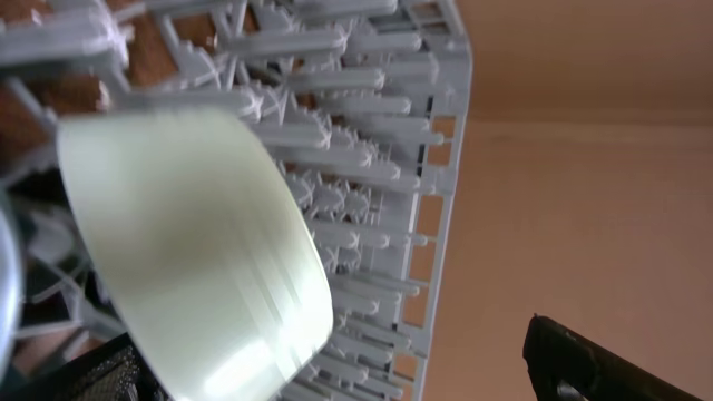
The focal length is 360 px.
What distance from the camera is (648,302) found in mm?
466

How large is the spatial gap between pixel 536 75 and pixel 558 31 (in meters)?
0.088

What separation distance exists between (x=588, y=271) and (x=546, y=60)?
295 mm

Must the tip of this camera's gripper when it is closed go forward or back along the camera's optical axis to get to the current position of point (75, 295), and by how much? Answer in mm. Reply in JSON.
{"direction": "forward", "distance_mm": 66}

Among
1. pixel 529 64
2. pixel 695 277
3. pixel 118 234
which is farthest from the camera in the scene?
pixel 695 277

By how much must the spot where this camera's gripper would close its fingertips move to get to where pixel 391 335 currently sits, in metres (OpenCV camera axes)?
(0.044, 0.118, 0.309)

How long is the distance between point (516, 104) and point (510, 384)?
0.402m

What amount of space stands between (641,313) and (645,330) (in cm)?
2.1

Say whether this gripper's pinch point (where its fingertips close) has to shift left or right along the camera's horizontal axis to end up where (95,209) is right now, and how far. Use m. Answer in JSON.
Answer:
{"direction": "left", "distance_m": 0.054}

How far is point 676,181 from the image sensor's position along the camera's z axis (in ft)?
1.526

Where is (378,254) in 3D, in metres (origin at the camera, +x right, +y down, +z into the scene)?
(0.030, 0.066, 0.433)

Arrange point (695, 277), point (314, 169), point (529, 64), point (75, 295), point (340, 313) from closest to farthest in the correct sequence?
point (75, 295)
point (314, 169)
point (340, 313)
point (529, 64)
point (695, 277)

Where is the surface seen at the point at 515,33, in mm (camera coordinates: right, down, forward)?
(165, -168, 363)

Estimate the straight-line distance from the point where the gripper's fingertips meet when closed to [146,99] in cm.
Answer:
14.1

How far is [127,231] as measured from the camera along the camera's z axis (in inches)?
3.04

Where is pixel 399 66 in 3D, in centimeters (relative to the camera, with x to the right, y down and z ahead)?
(4.3, -12.4, 33.4)

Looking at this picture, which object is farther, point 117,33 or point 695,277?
point 695,277

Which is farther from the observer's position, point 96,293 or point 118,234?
point 96,293

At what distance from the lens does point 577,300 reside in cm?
49.9

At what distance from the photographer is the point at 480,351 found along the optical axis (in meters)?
0.537

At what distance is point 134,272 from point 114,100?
130 millimetres

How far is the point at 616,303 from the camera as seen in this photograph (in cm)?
48.0

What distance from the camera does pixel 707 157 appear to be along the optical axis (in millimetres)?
453

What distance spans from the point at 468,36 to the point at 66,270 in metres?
0.392

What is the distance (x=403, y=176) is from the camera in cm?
43.0

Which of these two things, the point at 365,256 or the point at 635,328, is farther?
the point at 635,328

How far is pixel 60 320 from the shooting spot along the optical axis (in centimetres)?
15.7
